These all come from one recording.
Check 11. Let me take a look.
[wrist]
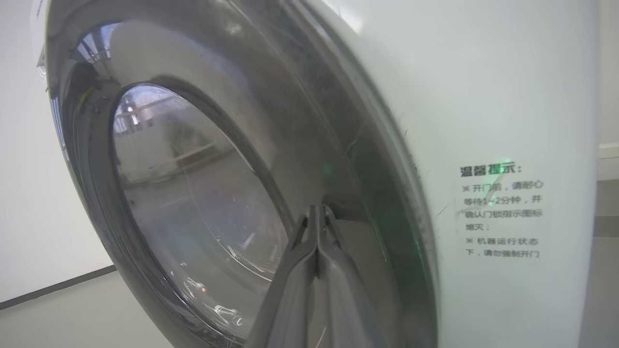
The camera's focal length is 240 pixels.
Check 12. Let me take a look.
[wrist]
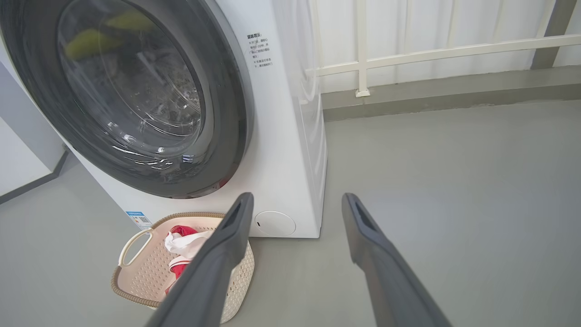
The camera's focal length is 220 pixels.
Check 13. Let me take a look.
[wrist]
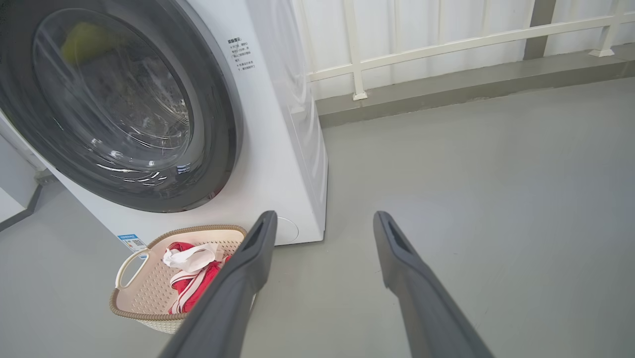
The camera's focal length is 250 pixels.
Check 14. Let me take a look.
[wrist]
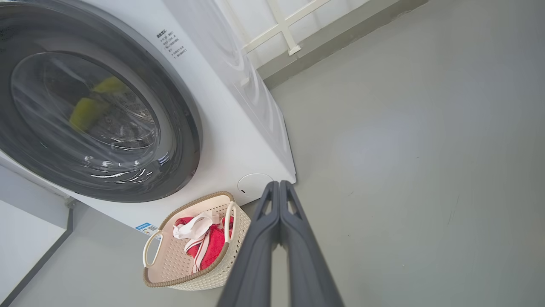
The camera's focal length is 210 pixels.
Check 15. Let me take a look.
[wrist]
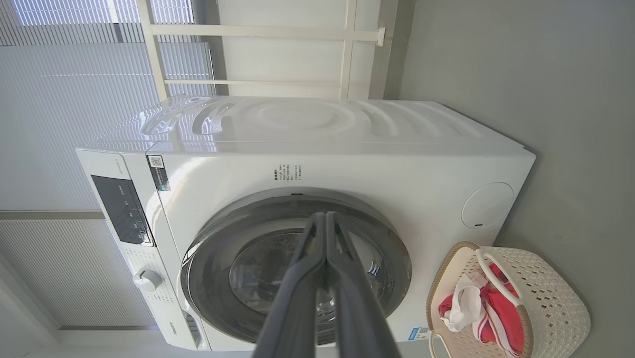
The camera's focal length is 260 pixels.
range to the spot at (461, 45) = 670 millimeters
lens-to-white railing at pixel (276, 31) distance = 1018 millimeters
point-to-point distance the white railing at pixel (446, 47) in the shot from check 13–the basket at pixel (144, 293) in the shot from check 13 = 1372 millimeters
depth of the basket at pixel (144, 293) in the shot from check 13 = 541 millimeters
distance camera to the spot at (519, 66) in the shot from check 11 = 72 millimeters
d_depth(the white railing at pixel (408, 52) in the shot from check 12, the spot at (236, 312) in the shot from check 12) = 568 millimeters
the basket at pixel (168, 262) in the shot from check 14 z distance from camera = 575 millimeters
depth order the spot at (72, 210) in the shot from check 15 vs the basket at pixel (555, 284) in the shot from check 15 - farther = the spot at (72, 210) in the shot from check 15
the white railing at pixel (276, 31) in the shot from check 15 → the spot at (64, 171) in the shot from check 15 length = 1288 millimeters
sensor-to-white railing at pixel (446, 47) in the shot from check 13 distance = 1049 millimeters
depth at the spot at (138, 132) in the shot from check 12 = 492 millimeters
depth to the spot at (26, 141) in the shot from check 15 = 1184 millimeters
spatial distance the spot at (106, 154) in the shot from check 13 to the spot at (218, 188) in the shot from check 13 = 261 millimeters
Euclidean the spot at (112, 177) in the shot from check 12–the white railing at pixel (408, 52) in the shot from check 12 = 1233 millimeters
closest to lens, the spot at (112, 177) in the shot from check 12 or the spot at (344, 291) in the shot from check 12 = the spot at (344, 291) in the shot from check 12
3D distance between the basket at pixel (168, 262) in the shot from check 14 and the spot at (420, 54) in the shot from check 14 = 1045 millimeters
